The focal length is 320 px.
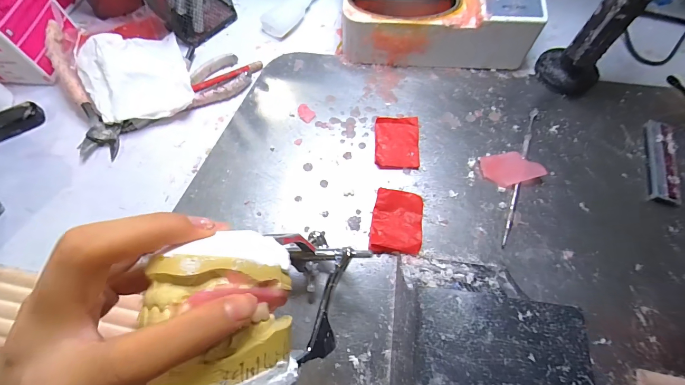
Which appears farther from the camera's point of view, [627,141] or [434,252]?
[627,141]

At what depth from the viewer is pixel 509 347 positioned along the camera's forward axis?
5.96 inches

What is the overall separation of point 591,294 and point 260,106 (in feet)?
1.085

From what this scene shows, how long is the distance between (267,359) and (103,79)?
1.005 ft

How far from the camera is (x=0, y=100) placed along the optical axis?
0.314 meters

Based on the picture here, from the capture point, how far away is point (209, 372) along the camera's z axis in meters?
0.131

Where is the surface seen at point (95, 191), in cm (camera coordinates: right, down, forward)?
(-22.3, -0.1, 28.6)

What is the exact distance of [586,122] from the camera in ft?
1.025

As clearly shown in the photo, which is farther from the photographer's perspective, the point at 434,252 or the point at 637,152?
the point at 637,152

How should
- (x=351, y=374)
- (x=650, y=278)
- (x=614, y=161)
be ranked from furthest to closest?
(x=614, y=161)
(x=650, y=278)
(x=351, y=374)

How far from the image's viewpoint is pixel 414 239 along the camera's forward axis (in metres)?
0.252

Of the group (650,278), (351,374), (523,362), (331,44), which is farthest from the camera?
(331,44)

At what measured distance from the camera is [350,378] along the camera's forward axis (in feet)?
0.723

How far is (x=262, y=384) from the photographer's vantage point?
14.2 cm

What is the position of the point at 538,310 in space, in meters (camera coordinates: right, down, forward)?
(0.098, 0.059, 0.157)

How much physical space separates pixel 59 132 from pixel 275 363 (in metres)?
0.334

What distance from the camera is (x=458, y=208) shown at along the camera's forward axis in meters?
0.271

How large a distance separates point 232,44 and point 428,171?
26.8cm

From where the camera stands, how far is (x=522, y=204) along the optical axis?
274mm

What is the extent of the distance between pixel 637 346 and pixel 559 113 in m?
0.211

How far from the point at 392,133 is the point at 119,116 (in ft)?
0.844

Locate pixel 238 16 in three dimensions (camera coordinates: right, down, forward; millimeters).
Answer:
(-126, -213, 380)

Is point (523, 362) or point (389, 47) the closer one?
point (523, 362)
